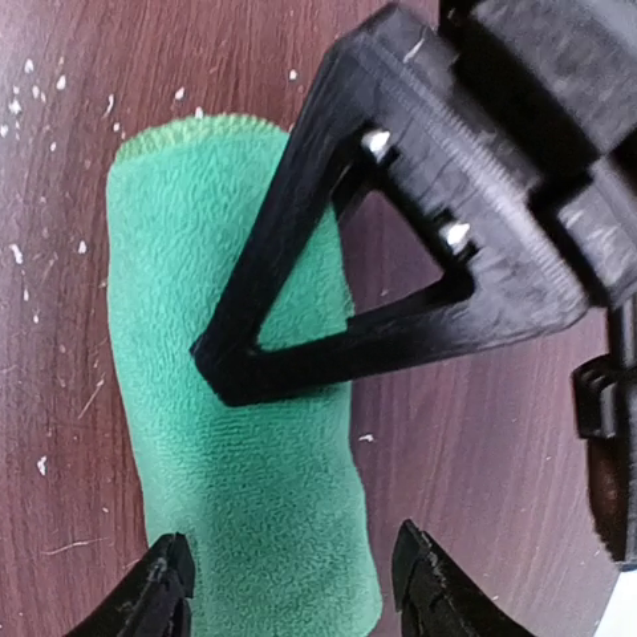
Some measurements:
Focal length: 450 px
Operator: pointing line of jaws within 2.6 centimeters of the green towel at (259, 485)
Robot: yes
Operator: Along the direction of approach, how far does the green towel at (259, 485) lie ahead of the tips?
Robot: around 1.4 centimeters
